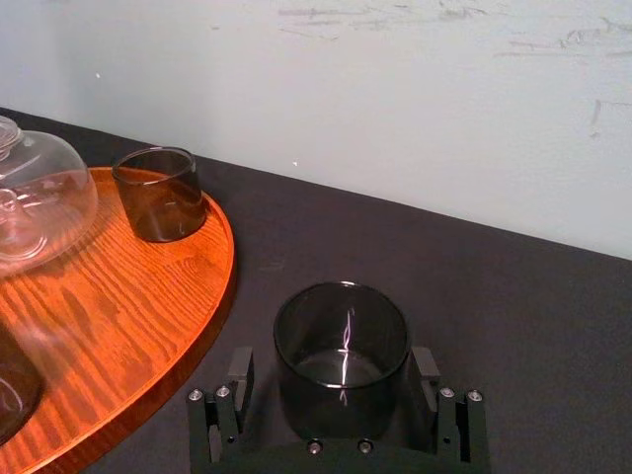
point (608,27) depth value ... 24.9 centimetres
relative depth point (613,307) wrt point (391,304) ... 7.3 centimetres
depth gap point (46,23) vs point (473,258) ... 17.7 centimetres
point-to-point distance point (329,95)–point (391,304) ... 24.0 centimetres
